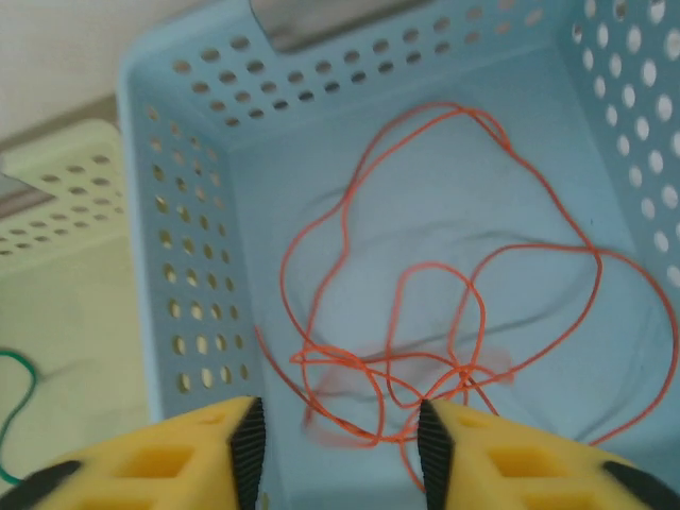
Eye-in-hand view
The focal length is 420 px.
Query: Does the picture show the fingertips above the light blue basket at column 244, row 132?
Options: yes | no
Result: no
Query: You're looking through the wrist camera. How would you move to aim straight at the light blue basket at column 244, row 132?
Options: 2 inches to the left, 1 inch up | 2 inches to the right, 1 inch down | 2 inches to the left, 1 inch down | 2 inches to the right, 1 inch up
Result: 2 inches to the left, 1 inch up
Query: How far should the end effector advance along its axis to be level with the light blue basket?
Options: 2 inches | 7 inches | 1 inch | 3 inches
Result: 7 inches
